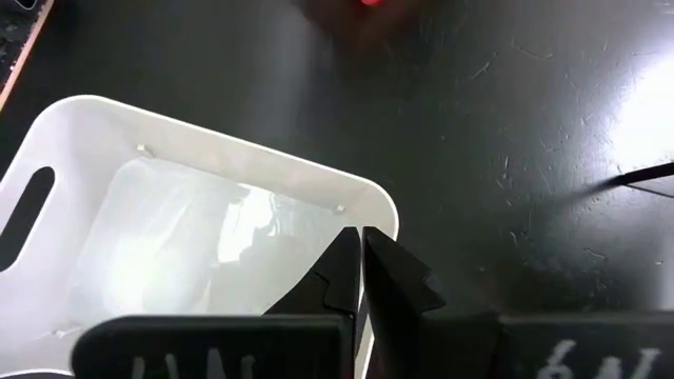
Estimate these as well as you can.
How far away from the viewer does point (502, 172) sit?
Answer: Approximately 30.1 cm.
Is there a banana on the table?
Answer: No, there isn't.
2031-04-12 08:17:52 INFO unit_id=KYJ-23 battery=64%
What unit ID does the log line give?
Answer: KYJ-23
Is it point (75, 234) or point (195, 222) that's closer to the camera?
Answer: Point (75, 234).
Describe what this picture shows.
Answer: A black gripper is above a dark, scratched surface with a white plastic basket on the left and a blurry dark shape with a bright red spot at the top.
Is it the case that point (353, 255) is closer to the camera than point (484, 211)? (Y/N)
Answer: Y.
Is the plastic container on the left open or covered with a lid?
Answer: It is open at the top, with no lid on it.
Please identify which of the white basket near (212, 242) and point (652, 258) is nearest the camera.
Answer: The white basket near (212, 242).
